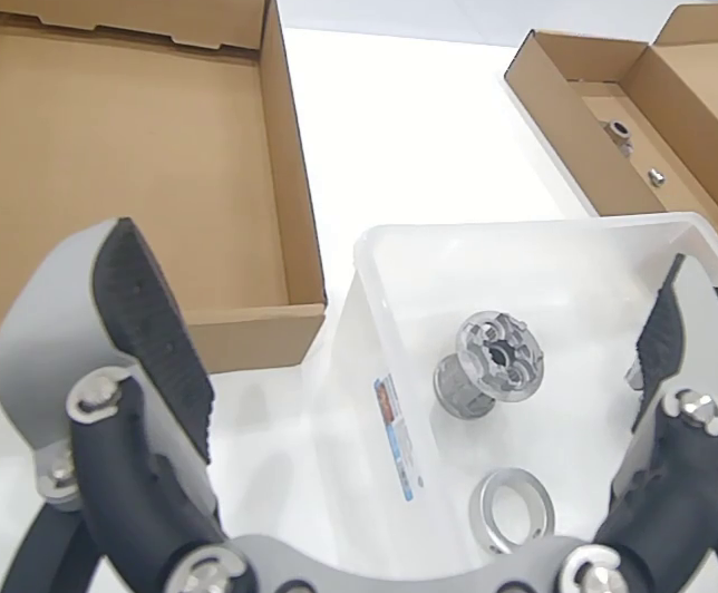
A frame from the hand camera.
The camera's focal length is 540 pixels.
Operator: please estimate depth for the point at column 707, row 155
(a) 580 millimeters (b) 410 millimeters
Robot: (a)
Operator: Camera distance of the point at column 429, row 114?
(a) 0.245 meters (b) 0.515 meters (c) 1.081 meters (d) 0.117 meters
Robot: (b)
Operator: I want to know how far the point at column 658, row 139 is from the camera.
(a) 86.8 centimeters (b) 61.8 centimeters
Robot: (b)
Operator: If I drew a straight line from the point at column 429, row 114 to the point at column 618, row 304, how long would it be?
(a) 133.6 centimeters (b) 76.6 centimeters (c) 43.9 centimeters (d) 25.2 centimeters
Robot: (d)
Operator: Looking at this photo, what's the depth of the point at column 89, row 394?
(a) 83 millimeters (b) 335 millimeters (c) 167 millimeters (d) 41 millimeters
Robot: (a)
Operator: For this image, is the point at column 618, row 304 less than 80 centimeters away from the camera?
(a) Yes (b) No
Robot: (a)
